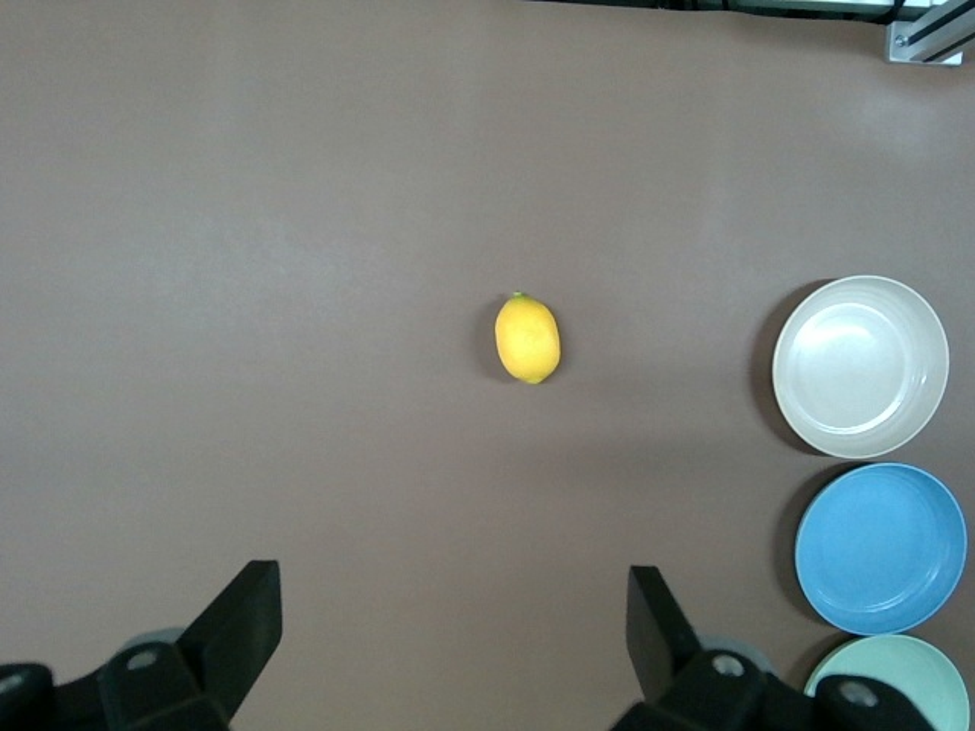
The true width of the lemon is 60 millimeters.
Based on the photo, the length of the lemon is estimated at 86 millimeters.
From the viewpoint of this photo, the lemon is 571 millimeters away.
